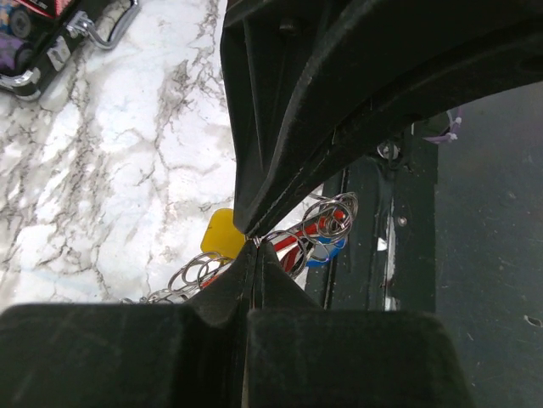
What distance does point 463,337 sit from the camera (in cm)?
36.7

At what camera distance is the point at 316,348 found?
0.031m

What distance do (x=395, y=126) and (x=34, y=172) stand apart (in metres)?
0.357

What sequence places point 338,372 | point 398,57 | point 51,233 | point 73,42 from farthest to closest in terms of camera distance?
point 73,42 → point 51,233 → point 398,57 → point 338,372

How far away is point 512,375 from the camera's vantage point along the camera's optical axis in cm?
36.4

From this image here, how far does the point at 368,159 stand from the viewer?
17.05 inches

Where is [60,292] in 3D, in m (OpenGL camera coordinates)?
(-0.189, -0.075, -0.291)

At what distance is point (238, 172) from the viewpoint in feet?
0.451

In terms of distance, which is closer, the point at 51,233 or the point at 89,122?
the point at 51,233

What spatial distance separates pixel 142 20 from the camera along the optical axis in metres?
0.429

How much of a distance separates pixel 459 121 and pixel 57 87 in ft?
1.736

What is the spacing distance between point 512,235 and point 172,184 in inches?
17.39

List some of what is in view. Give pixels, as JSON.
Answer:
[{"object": "yellow key", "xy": [221, 230]}, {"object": "blue key", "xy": [327, 252]}]

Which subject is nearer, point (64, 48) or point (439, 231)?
point (64, 48)

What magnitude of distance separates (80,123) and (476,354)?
0.500m

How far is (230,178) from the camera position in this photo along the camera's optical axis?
37.4 cm

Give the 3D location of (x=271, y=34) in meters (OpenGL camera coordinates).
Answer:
(-0.001, 0.055, -0.105)

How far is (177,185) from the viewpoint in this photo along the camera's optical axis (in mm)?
355
